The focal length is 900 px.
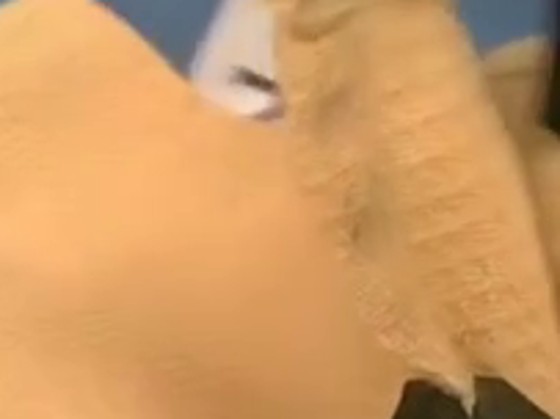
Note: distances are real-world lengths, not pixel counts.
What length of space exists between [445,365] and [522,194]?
25mm

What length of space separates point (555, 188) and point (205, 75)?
0.169 meters

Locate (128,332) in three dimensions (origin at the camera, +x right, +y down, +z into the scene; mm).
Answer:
(-36, 30, 218)

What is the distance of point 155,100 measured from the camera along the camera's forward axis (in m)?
0.256

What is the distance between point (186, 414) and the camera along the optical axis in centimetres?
21.1

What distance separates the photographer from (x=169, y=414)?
0.689 feet

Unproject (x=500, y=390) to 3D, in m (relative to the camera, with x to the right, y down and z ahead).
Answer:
(0.025, 0.021, 0.099)

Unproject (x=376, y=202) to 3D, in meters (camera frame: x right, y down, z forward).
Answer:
(0.013, -0.001, 0.117)

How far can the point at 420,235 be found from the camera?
0.374 feet

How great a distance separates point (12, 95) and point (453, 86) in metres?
0.152

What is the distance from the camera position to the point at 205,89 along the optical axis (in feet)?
0.879

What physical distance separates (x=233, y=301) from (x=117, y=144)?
0.175ft

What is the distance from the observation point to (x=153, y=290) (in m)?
0.225

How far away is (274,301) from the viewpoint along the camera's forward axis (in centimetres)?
23.4

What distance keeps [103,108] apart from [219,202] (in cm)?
4.0

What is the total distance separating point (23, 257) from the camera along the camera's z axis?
221 millimetres

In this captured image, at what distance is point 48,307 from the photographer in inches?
8.45
